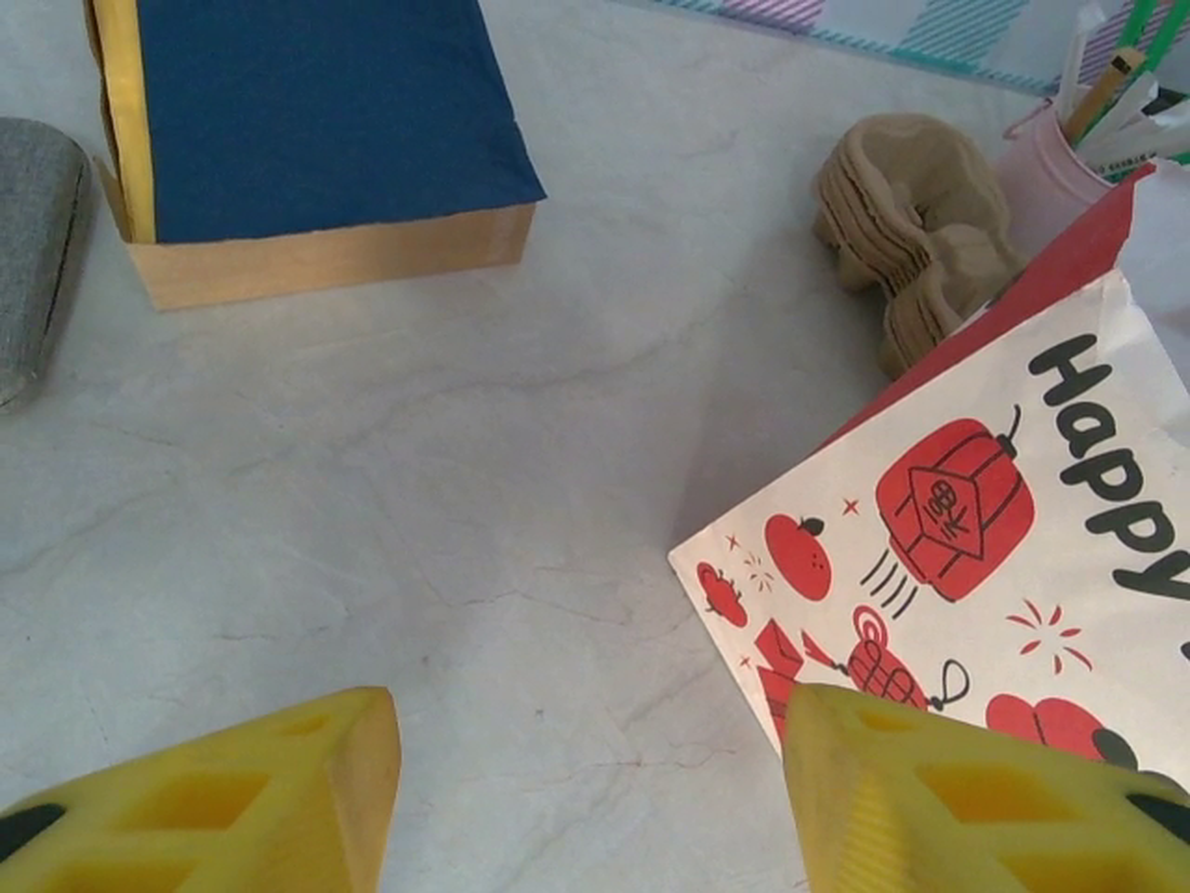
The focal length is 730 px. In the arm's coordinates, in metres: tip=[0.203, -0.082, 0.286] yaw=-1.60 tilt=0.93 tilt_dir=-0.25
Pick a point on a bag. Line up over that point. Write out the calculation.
Bag: at (977, 559)
Where the gripper would land: (424, 775)
Error right in the picture ≈ 0.141 m
Error up in the picture ≈ 0.053 m
Picture right, in the arm's axes = (cos(yaw), sin(yaw)) = (cos(-1.60), sin(-1.60)) = (-0.029, -1.000)
Picture up, in the arm's axes = (-sin(yaw), cos(yaw)) = (1.000, -0.029)
Move = error right × picture right + error up × picture up = 0.141 × (-0.029, -1.000) + 0.053 × (1.000, -0.029) = (0.049, -0.143) m
Goal = tip + move = (0.203, -0.082) + (0.049, -0.143) = (0.252, -0.225) m
Distance to move = √(0.049² + (-0.143)²) = 0.151 m
Lined up before moving (within 0.02 m)? 0.151 ≥ 0.02, so no
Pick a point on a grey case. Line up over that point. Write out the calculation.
Grey case: at (43, 166)
Where the gripper would land: (424, 775)
Error right in the picture ≈ -0.211 m
Error up in the picture ≈ 0.275 m
Picture right, in the arm's axes = (cos(yaw), sin(yaw)) = (cos(-1.60), sin(-1.60)) = (-0.029, -1.000)
Picture up, in the arm's axes = (-sin(yaw), cos(yaw)) = (1.000, -0.029)
Move = error right × picture right + error up × picture up = -0.211 × (-0.029, -1.000) + 0.275 × (1.000, -0.029) = (0.281, 0.203) m
Goal = tip + move = (0.203, -0.082) + (0.281, 0.203) = (0.484, 0.121) m
Distance to move = √(0.281² + 0.203²) = 0.347 m
Lined up before moving (within 0.02 m)? 0.347 ≥ 0.02, so no
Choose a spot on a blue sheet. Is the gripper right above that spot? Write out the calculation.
Blue sheet: at (304, 116)
Where the gripper would land: (424, 775)
Error right in the picture ≈ -0.098 m
Error up in the picture ≈ 0.340 m
Picture right, in the arm's axes = (cos(yaw), sin(yaw)) = (cos(-1.60), sin(-1.60)) = (-0.029, -1.000)
Picture up, in the arm's axes = (-sin(yaw), cos(yaw)) = (1.000, -0.029)
Move = error right × picture right + error up × picture up = -0.098 × (-0.029, -1.000) + 0.340 × (1.000, -0.029) = (0.343, 0.088) m
Goal = tip + move = (0.203, -0.082) + (0.343, 0.088) = (0.546, 0.006) m
Distance to move = √(0.343² + 0.088²) = 0.354 m
Lined up (within 0.02 m)? 0.354 ≥ 0.02, so no
